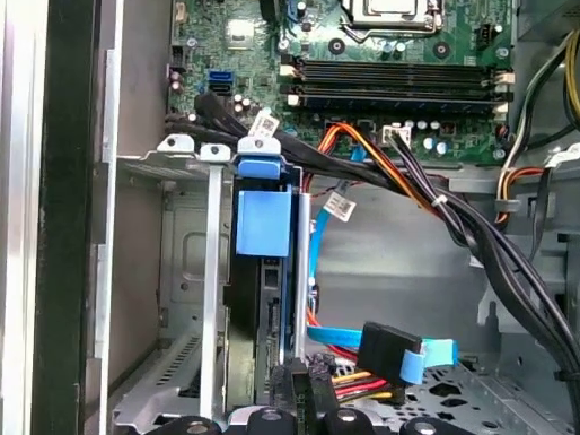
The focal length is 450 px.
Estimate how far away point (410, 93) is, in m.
0.31
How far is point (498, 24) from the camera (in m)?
0.32
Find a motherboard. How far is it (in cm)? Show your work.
Pixel: (379, 32)
Edge pixels: (172, 46), (510, 49)
Apparent size = sqrt((510 - 172)^2 + (49 - 46)^2) = 338 px
Physical size ≈ 24.5 cm
Depth = focal length * physical size / apparent size = 450 * 24.5 / 338 = 32.6 cm
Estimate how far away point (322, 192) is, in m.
0.29
